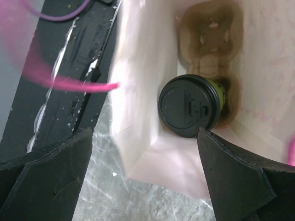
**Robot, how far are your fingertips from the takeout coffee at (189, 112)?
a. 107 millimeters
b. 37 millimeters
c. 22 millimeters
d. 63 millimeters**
a

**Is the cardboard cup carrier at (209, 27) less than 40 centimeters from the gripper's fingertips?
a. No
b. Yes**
b

